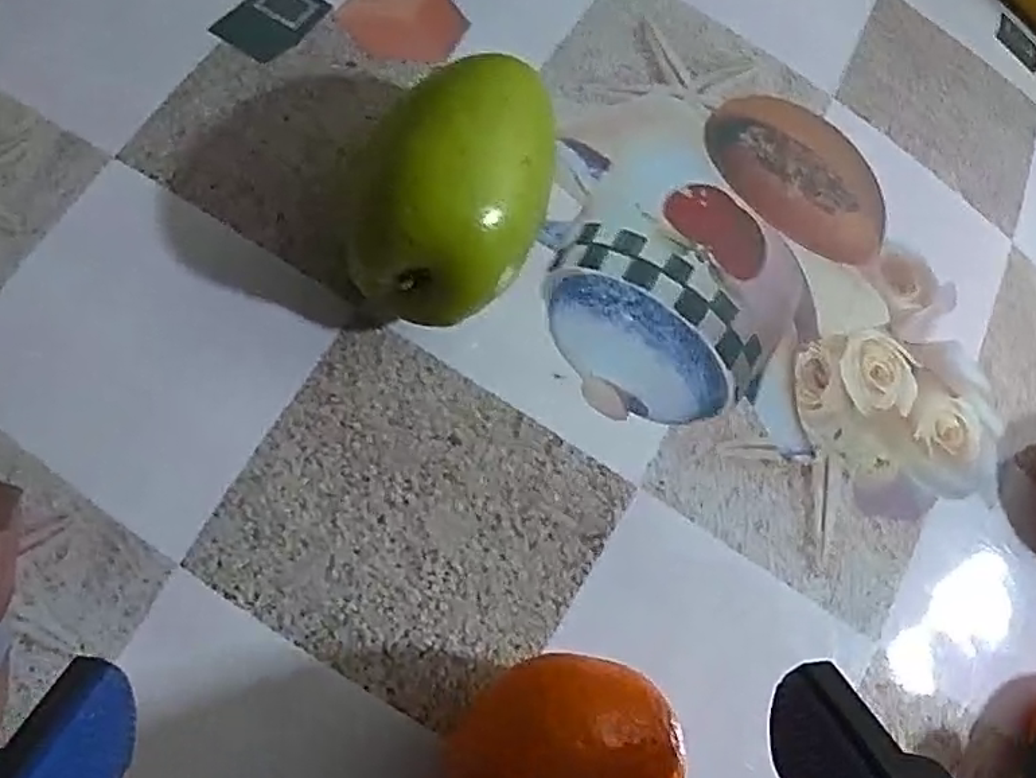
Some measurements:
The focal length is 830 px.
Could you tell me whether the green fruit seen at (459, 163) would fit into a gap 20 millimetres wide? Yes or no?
no

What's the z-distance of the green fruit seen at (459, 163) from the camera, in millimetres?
Maybe 139 millimetres.

